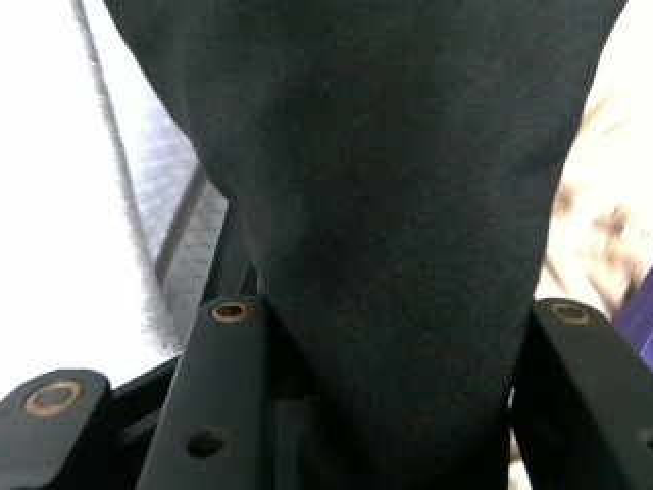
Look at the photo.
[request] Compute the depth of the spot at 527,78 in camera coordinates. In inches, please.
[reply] The distance from the camera to the spot at 527,78 is 2.3in.
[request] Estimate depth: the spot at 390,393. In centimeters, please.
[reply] From the viewpoint of this photo, the spot at 390,393 is 6.7cm away.
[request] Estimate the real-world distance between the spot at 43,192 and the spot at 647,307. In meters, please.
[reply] The distance separating the spot at 43,192 and the spot at 647,307 is roughly 0.296m.
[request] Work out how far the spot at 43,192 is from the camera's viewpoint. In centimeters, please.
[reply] Measured from the camera, the spot at 43,192 is 15.9cm away.
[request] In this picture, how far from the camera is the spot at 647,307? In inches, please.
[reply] The estimated depth of the spot at 647,307 from the camera is 9.4in.
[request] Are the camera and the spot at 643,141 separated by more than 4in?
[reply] yep
